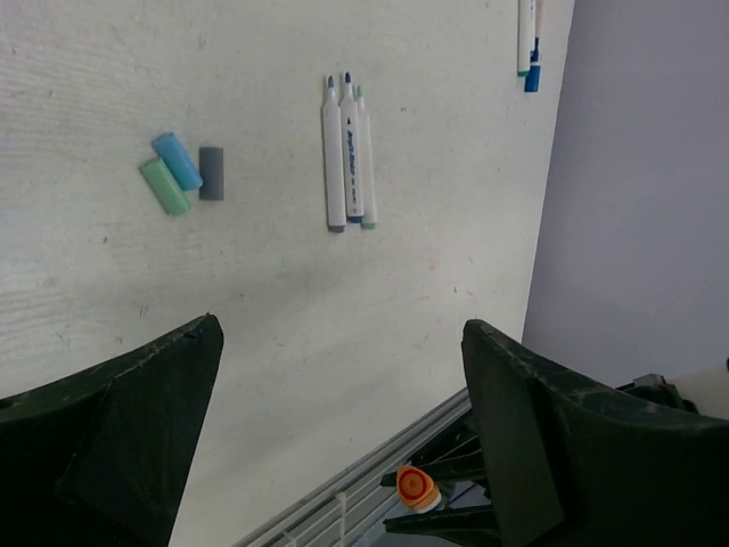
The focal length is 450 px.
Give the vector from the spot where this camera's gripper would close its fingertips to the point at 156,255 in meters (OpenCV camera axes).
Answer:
(-0.106, -0.029, 0.099)

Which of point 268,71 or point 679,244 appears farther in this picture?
point 679,244

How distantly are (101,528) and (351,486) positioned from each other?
16.37 inches

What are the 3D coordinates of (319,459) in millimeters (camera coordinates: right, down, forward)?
(-33, 165, 405)

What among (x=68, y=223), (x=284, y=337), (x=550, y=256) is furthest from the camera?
(x=550, y=256)

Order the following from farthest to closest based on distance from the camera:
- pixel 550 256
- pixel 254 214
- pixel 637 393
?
pixel 550 256 > pixel 254 214 > pixel 637 393

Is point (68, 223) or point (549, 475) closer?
point (549, 475)

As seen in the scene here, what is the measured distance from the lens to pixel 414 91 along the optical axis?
1.305ft

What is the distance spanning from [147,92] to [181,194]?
2.08 inches

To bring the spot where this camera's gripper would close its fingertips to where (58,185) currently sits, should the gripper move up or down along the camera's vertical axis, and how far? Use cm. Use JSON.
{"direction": "up", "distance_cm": 6.0}

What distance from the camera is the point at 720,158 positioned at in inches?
24.13

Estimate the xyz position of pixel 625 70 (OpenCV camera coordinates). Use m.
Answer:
(0.404, -0.311, 0.662)

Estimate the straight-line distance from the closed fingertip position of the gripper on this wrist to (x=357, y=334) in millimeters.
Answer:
261

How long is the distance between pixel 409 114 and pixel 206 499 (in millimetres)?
350

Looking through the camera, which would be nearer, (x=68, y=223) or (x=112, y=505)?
(x=112, y=505)

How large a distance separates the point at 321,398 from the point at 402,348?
122 millimetres

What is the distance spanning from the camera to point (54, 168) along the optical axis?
202mm

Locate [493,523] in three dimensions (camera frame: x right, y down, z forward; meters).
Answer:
(0.057, 0.101, 0.182)

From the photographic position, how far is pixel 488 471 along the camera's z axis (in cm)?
12.2

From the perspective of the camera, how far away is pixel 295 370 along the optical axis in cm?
35.6

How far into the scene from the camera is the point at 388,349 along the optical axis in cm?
45.5

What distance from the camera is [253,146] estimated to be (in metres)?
0.282

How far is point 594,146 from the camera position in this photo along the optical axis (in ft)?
2.314

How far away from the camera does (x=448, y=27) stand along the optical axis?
418 millimetres

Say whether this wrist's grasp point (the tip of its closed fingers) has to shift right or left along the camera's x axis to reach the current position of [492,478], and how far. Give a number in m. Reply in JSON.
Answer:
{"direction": "right", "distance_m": 0.041}

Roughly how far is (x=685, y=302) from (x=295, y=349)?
0.629 m

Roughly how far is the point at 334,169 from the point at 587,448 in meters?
0.288
